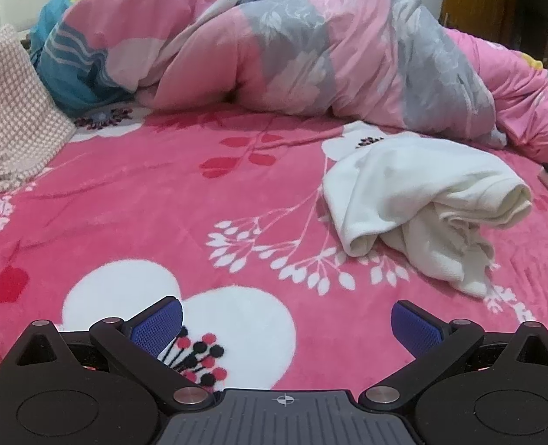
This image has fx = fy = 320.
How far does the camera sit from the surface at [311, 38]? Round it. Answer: 48 centimeters, roughly.
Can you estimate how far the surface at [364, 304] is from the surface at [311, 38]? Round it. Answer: Straight line: 43 centimeters.
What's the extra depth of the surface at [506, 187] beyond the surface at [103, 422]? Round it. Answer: Roughly 17 centimeters farther from the camera.
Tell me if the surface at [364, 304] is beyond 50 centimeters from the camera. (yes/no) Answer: no
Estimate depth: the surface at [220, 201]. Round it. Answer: Roughly 37 centimeters from the viewpoint.
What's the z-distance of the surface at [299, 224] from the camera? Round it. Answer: Around 34 centimeters.
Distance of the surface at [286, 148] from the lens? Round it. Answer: It's 51 centimeters away.
